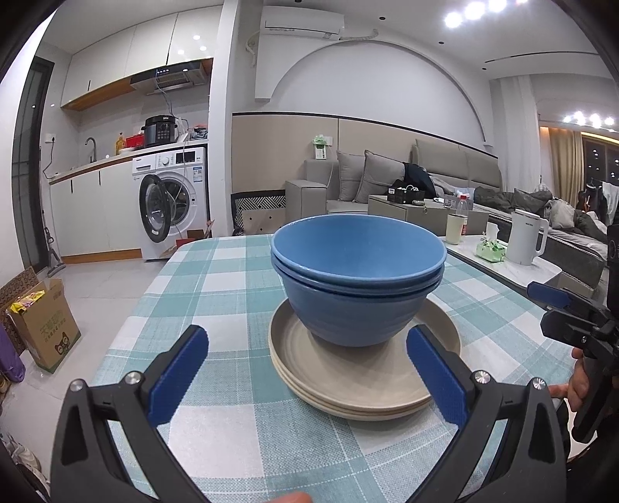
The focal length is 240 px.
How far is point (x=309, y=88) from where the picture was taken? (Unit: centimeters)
Approximately 193.3 centimeters.
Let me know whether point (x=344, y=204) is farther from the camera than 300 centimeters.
Nope.
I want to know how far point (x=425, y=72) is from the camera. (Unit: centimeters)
Approximately 202.1 centimeters.
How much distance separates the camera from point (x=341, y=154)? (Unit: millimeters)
Approximately 1974 millimeters.
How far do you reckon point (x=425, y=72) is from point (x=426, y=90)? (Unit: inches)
Approximately 10.8 inches.
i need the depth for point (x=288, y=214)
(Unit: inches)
Approximately 82.5 inches.
